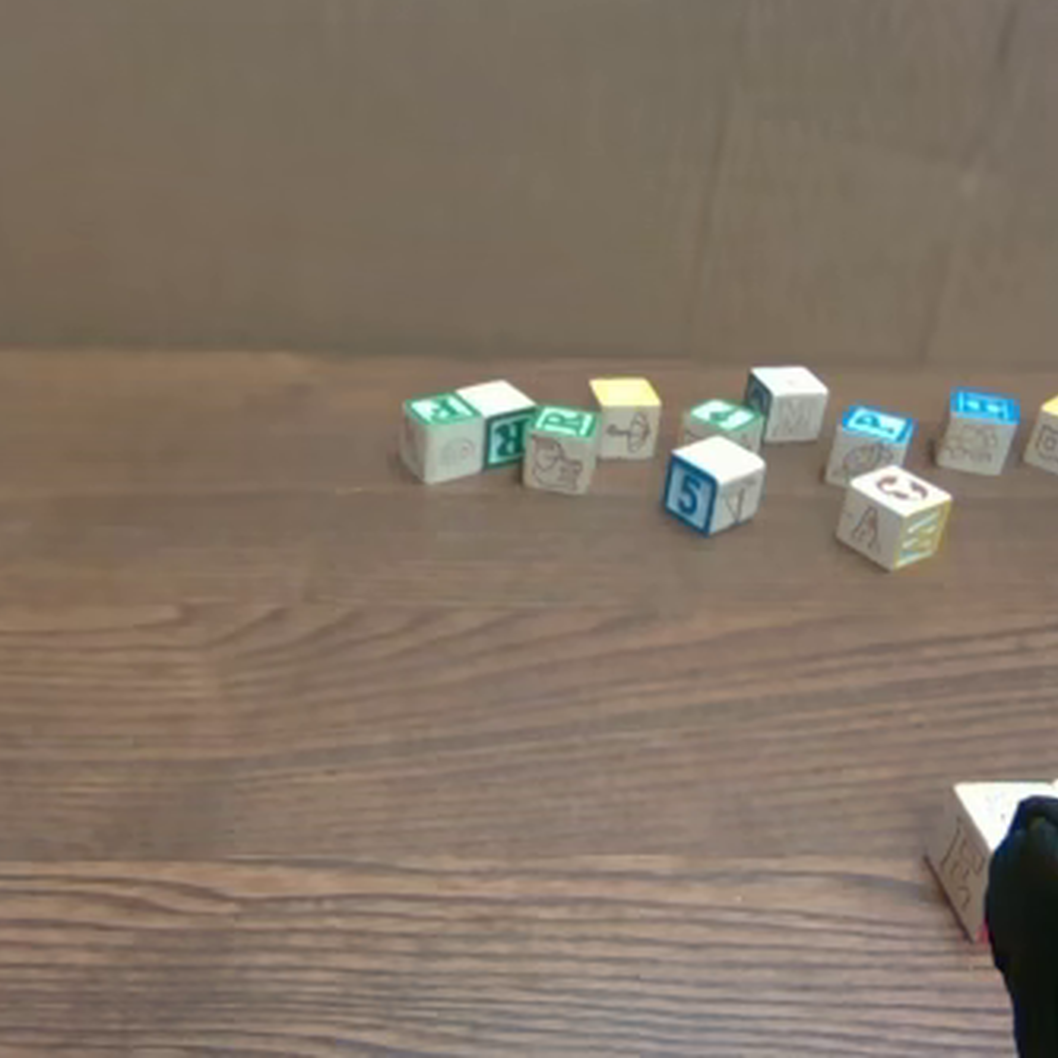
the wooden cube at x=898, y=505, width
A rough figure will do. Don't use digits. four centimetres
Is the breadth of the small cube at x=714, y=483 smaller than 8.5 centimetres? yes
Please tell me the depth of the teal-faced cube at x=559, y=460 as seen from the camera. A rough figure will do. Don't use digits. forty-eight centimetres
